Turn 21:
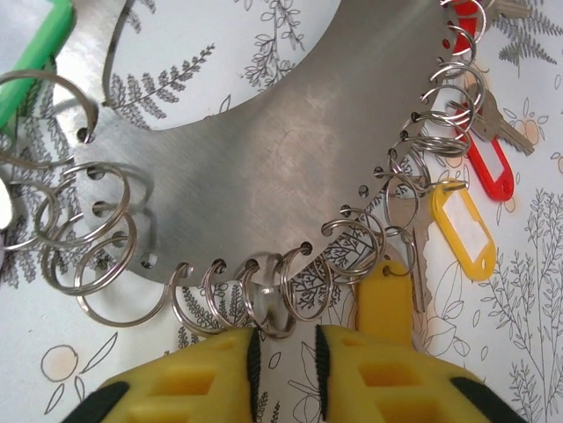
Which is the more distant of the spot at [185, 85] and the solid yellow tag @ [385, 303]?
Seen from the camera, of the spot at [185, 85] and the solid yellow tag @ [385, 303] the further one is the solid yellow tag @ [385, 303].
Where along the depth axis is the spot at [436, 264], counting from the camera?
In camera coordinates, the spot at [436, 264] has a depth of 13.9 cm.
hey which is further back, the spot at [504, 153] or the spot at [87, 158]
Of the spot at [504, 153] and the spot at [87, 158], the camera is farther from the spot at [504, 153].
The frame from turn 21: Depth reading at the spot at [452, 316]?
The spot at [452, 316] sits 14.0 cm from the camera.
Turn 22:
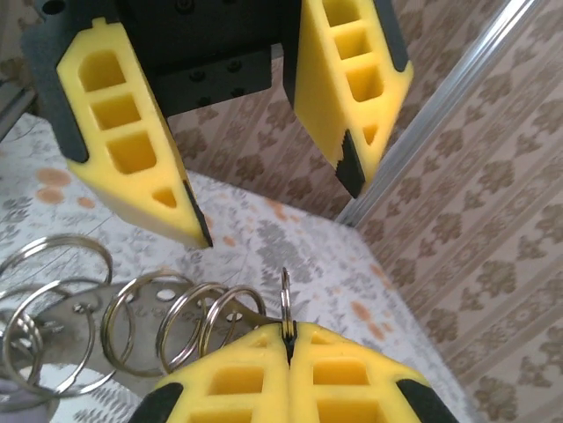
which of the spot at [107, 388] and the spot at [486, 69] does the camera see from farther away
Comparing how far the spot at [107, 388] and the spot at [486, 69] are from the camera, the farther is the spot at [486, 69].
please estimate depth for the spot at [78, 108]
The depth of the spot at [78, 108] is 8.8 cm.
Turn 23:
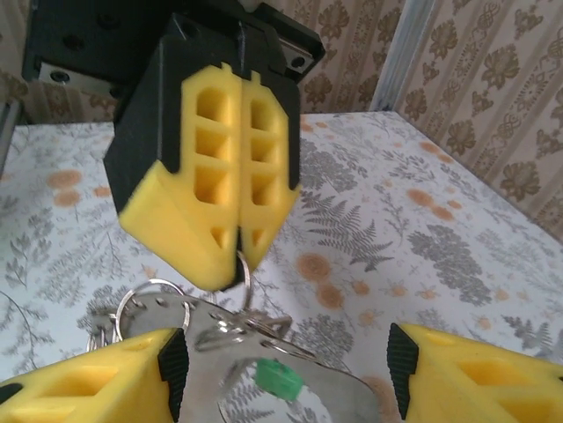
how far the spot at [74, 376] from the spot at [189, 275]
Taking depth into account, the spot at [74, 376] and the spot at [189, 275] are 4.0 cm apart.
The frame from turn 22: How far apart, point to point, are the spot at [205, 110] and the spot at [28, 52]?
The segment joining the spot at [205, 110] and the spot at [28, 52] has a length of 60.2 cm.
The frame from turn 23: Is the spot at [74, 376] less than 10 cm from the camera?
yes
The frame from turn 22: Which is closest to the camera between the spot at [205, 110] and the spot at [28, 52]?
Looking at the spot at [205, 110] and the spot at [28, 52], the camera sits closer to the spot at [28, 52].
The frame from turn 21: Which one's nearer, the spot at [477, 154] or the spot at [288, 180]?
Of the spot at [477, 154] and the spot at [288, 180], the lower depth value goes to the spot at [288, 180].
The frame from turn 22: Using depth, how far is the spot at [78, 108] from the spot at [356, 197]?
distance from the spot at [78, 108] to the spot at [356, 197] is roughly 8.2 cm
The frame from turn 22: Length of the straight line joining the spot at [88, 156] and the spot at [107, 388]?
The distance separating the spot at [88, 156] and the spot at [107, 388] is roughly 26.6 cm.
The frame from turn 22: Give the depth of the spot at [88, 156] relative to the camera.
In camera coordinates, the spot at [88, 156] has a depth of 8.7 cm.
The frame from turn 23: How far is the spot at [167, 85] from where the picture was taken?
The range from the camera to the spot at [167, 85] is 9.0 cm.
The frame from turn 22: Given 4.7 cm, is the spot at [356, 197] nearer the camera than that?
no
